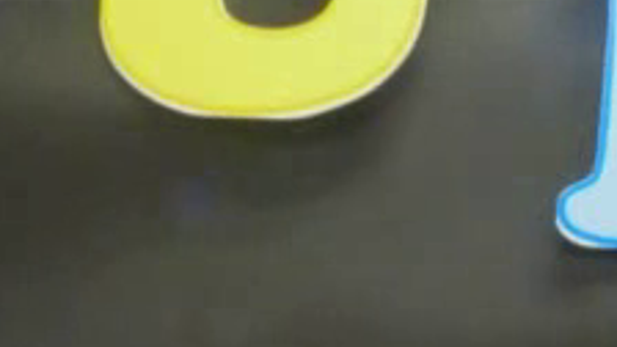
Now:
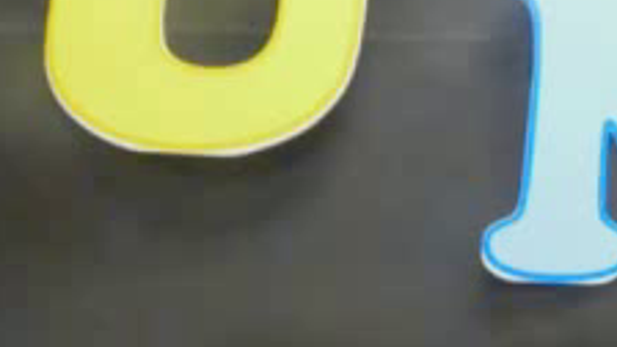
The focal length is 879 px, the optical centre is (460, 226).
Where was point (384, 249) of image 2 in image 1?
[455, 215]
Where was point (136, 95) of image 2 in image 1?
[195, 58]
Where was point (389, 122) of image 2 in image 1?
[459, 83]
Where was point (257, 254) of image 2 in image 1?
[325, 222]
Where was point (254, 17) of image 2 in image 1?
out of view
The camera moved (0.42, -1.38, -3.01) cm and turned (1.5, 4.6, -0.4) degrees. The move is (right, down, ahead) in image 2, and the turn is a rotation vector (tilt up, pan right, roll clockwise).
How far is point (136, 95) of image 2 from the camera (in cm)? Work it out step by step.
Same point in image 1: (195, 58)
Lens distortion: too large to triangulate
Depth ≈ 71.0 cm
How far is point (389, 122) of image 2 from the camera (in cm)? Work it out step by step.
Same point in image 1: (459, 83)
Lens distortion: too large to triangulate
Depth ≈ 72.1 cm
